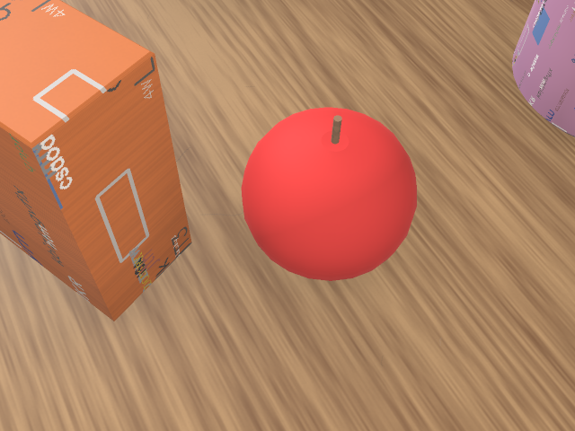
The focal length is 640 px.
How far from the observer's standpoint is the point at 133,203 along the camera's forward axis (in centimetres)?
19.3

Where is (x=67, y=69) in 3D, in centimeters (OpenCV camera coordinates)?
(-5.5, -3.7, 16.0)

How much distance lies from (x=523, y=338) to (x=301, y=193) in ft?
0.317

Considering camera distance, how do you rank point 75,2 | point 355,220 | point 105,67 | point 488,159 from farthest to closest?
point 75,2 > point 488,159 > point 355,220 > point 105,67

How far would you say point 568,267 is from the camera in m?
0.239

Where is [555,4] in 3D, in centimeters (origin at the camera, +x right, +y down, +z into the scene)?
(10.4, -8.1, 24.7)

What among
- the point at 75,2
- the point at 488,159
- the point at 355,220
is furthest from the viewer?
the point at 75,2

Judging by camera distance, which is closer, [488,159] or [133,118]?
[133,118]

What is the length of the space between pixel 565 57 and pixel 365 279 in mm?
118

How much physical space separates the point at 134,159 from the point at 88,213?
2.0 cm

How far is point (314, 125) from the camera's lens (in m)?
0.203

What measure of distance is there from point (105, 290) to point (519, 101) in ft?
0.648

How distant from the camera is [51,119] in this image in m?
0.150

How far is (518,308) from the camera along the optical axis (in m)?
0.228

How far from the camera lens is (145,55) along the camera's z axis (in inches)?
6.42

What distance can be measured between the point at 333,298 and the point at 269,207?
0.162 ft

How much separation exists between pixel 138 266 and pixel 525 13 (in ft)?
0.769

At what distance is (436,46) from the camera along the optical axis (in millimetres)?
307

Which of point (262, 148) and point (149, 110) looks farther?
point (262, 148)

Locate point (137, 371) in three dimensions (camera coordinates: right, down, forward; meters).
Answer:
(-0.050, 0.052, 0.213)

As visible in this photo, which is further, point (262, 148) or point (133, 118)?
point (262, 148)

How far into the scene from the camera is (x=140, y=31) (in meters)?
0.309

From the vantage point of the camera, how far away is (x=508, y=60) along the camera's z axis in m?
0.303
